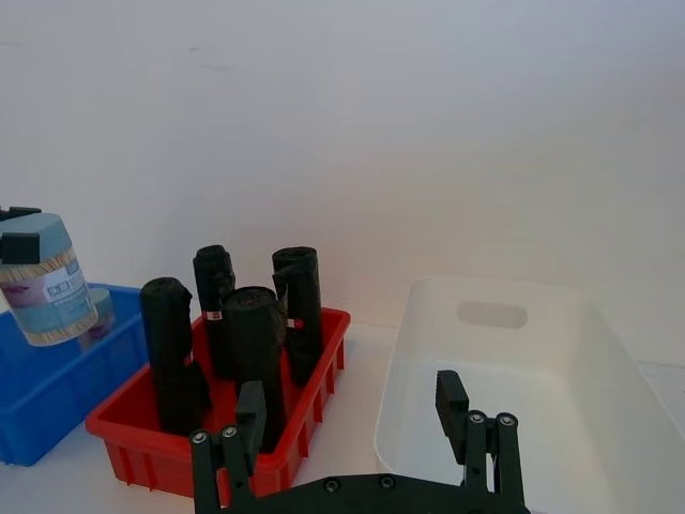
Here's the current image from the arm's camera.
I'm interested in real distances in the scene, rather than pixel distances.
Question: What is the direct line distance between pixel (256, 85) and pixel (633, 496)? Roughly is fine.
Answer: 22in

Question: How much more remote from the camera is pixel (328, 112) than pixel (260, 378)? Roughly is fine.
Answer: 6in

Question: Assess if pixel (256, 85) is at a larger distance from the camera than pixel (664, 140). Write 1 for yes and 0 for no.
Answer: 1

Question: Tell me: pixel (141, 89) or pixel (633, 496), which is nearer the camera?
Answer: pixel (633, 496)

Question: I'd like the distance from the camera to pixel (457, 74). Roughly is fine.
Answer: 18in

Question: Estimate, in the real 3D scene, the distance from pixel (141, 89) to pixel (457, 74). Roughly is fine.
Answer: 17in

